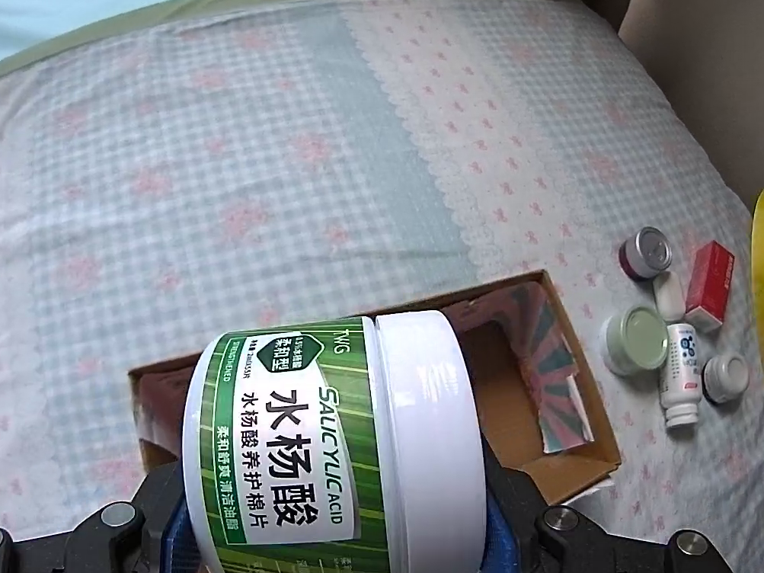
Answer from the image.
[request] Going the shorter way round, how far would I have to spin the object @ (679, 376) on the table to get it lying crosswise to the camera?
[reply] 89 degrees
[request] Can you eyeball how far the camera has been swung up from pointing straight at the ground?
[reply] 24 degrees
